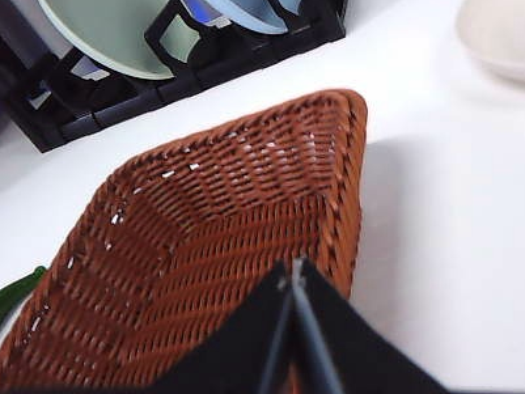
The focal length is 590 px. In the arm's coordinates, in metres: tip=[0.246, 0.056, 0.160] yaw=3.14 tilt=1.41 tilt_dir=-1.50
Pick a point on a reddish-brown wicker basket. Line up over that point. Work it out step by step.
Reddish-brown wicker basket: at (191, 221)
Going straight down, the gripper lands: below the image
Gap right in the image ≈ -0.130 m
Gap up in the image ≈ 0.235 m
Image right, in the arm's axes = (cos(yaw), sin(yaw)) = (cos(3.14), sin(3.14)) = (-1.000, 0.002)
Image up, in the arm's axes = (-sin(yaw), cos(yaw)) = (-0.002, -1.000)
Move = gap right * image right + gap up * image up = -0.130 * (-1.000, 0.002) + 0.235 * (-0.002, -1.000) = (0.130, -0.235) m
New position = tip + move = (0.246, 0.056) + (0.130, -0.235) = (0.376, -0.179) m
Length of the move = sqrt(0.130^2 + (-0.235)^2) = 0.269 m
Lined up before moving (within 0.02 m)? 0.269 >= 0.02, so no
